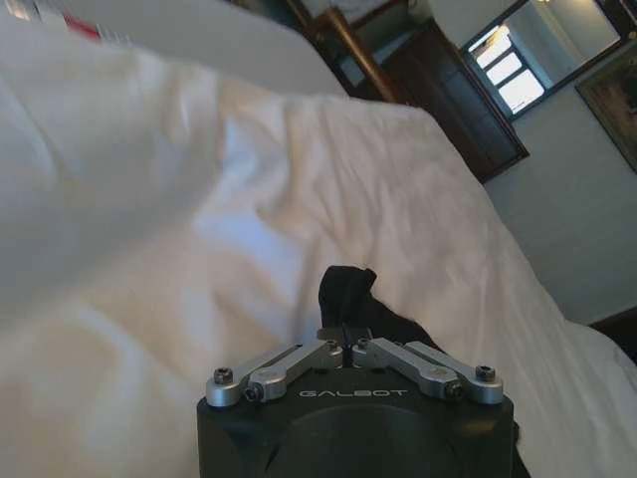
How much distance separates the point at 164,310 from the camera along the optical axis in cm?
19.2

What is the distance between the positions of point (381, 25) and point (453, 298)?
8.294 ft

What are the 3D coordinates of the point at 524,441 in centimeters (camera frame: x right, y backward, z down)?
(23.3, -44.4, 22.7)

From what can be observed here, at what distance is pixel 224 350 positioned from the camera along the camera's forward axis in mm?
201

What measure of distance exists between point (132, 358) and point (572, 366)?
1.015 m

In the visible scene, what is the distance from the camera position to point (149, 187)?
8.64 inches

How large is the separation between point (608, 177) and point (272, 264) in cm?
334.0

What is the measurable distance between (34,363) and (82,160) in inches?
3.61

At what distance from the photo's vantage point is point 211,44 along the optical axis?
2.604ft

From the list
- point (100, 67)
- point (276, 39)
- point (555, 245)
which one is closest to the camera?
point (100, 67)

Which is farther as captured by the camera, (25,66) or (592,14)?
(592,14)

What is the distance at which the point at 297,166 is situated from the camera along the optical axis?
0.369 meters

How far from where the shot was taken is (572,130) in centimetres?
279.7

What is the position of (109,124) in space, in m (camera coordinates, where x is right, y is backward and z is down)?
(-0.109, -0.202, -0.061)

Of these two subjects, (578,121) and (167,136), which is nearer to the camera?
(167,136)

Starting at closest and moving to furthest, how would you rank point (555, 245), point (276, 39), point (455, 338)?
point (455, 338)
point (276, 39)
point (555, 245)

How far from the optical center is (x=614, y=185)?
2802 mm

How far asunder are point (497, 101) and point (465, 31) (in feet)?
1.819

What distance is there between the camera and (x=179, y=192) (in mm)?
242

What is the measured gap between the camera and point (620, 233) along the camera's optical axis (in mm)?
2872

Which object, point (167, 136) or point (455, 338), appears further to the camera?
point (455, 338)

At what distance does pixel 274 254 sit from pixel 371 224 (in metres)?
0.192

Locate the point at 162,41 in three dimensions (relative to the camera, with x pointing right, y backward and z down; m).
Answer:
(-0.264, -0.656, -0.339)
